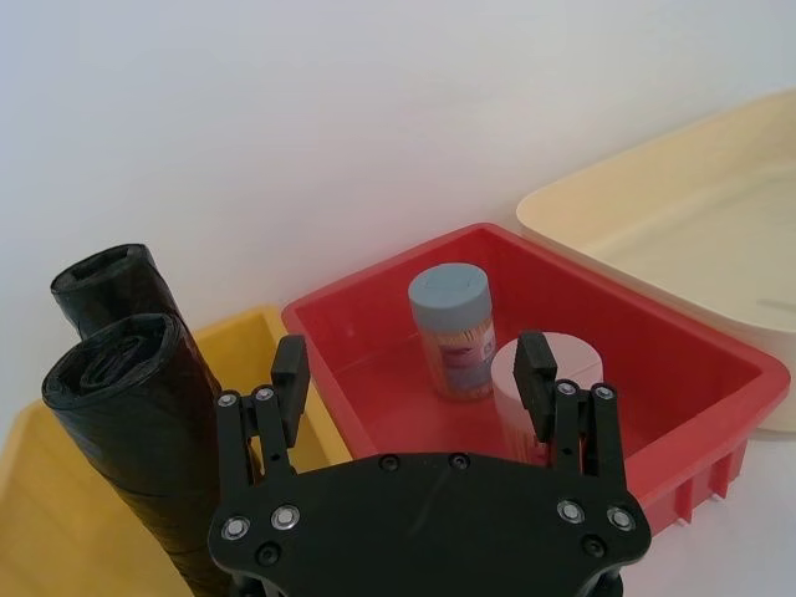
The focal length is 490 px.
open gripper how much for the grey-lidded jar? Tell me briefly.
=> That'd be about 4.6 cm.
Could you tell me how long the grey-lidded jar is in the real world? Tell me briefly.
=> Around 9.0 cm, longest side.
How far would I have to move to get from the grey-lidded jar at pixel [453, 332] to the upright garbage bag roll at pixel [131, 435] in a straight line? Tell me briefly.
=> Around 18.7 cm.
Out of the upright garbage bag roll and the grey-lidded jar, which one is the farther away? Tell me briefly.
=> I think the grey-lidded jar.
